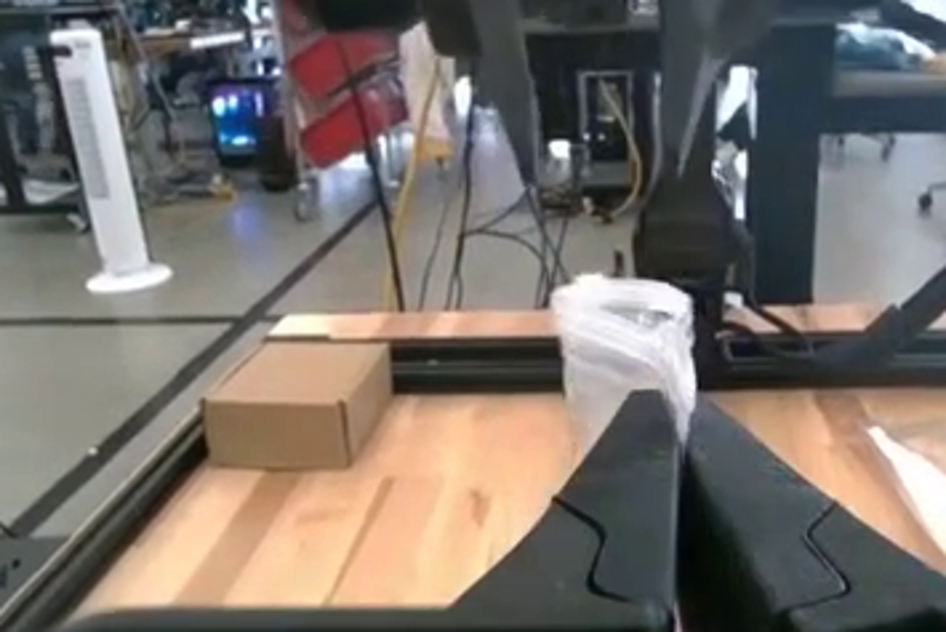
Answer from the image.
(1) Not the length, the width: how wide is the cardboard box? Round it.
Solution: Around 5 inches across.
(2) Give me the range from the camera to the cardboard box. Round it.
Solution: It's about 23 inches away.
